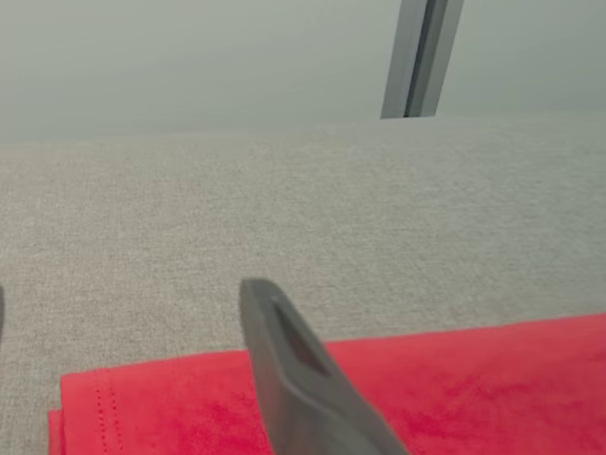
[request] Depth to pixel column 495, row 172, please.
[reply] Its depth is about 14.9 in.
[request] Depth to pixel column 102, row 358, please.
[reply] Its depth is about 8.8 in.
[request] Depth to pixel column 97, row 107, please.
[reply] Its depth is about 26.2 in.
